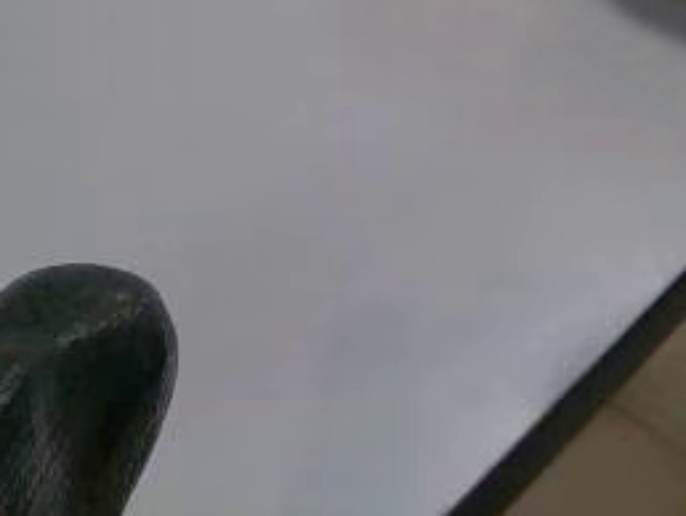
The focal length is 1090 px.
Operator: Could you estimate how much farther the surface at (634,19) is from the camera than the surface at (676,208), in cm? A rough figure will do.
Robot: 4
Operator: What is the true 3D distance from the surface at (426,198) to the surface at (118,203), in cm? A rough figure will do.
Robot: 6
Operator: Find the distance between the surface at (676,208) and the surface at (243,121). Answer in cm. A rough figure will do.
Robot: 9
Operator: Does the camera see the surface at (235,144) at a greater distance than the surface at (41,368)?
Robot: yep
Operator: How much is the distance from the surface at (41,368) to the surface at (634,19), in cm? A rough figure will do.
Robot: 20
Operator: From where this photo was taken, how far away is the surface at (426,198), in cm? A rough figure will do.
Robot: 22
Operator: How far is the surface at (243,121) from where the picture was taken, in cm? A rough figure will do.
Robot: 24
Operator: How far is the surface at (118,203) from where the picture was taken, in cm? A rough figure will do.
Robot: 23
